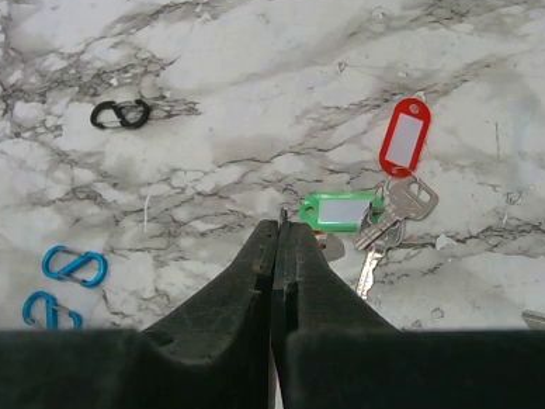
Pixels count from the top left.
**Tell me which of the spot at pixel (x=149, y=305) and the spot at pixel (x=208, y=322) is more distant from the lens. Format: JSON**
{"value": "spot at pixel (x=149, y=305)"}

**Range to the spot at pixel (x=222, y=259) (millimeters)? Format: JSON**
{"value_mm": 337}

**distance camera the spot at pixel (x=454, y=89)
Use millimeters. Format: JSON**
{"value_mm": 314}

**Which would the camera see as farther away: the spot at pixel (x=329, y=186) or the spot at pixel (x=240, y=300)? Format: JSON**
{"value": "spot at pixel (x=329, y=186)"}

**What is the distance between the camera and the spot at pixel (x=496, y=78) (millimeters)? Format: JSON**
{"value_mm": 306}

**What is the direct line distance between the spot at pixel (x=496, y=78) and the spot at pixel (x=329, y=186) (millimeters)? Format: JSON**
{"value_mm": 115}

